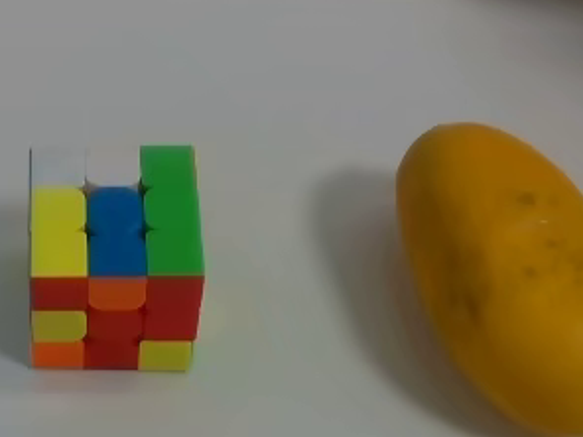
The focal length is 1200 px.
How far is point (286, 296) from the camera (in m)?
0.381
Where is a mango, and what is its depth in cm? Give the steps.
Pixel: (526, 310)
Opposite edges: (459, 125), (573, 435)
Size in pixels = √((573 − 459)² + (435 − 125)²) = 330 px
True size ≈ 9.4 cm
Depth = focal length × true size / size in pixels = 1200 × 9.4 / 330 = 34.2 cm
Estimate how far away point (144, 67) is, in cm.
43.2
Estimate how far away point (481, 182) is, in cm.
33.7
